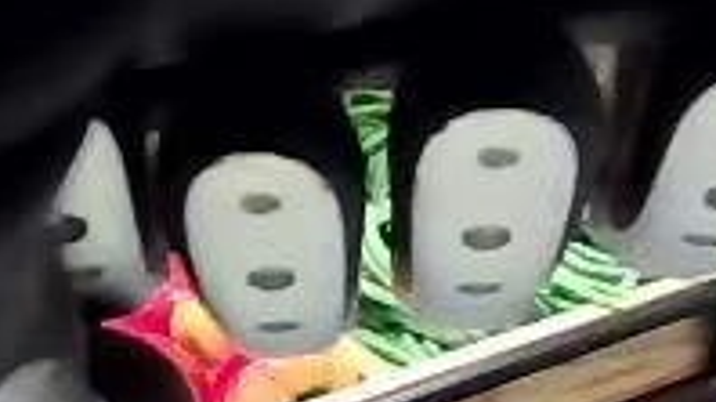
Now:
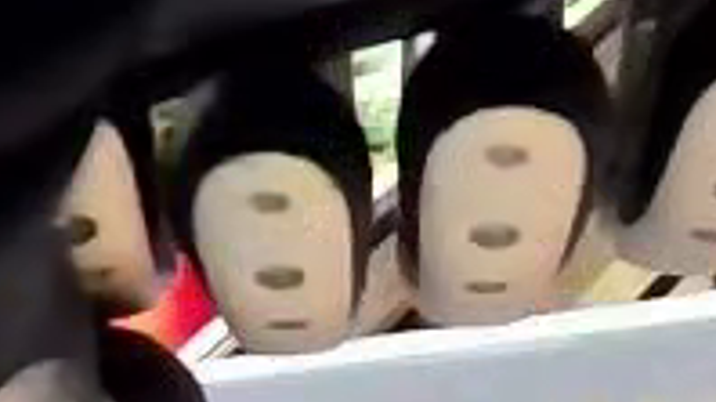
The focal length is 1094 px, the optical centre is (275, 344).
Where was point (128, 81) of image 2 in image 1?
on the gripper
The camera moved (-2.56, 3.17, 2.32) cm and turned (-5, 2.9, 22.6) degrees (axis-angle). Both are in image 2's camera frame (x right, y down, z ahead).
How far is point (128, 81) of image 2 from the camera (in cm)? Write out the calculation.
Match in image 1: it moves with the camera, so can't triangulate
Depth by eye ≈ 8.7 cm
